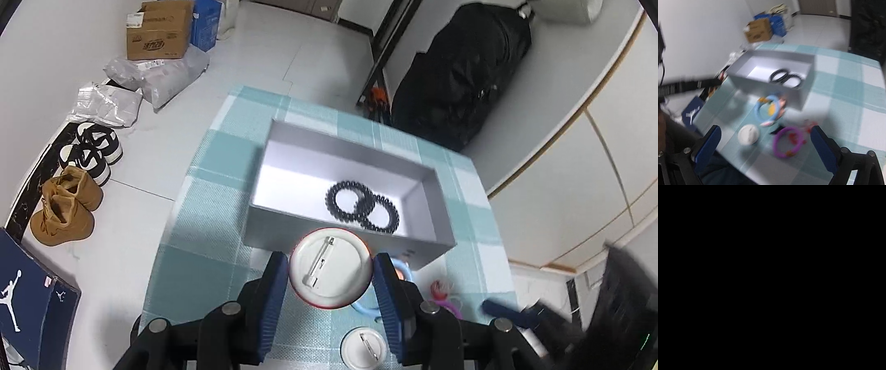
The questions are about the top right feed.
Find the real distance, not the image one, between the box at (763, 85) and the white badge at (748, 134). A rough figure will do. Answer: 9 cm
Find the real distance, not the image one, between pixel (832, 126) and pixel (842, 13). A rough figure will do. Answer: 248 cm
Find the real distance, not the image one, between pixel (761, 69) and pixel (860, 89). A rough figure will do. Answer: 26 cm
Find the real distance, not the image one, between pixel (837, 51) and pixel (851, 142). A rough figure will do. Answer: 27 cm
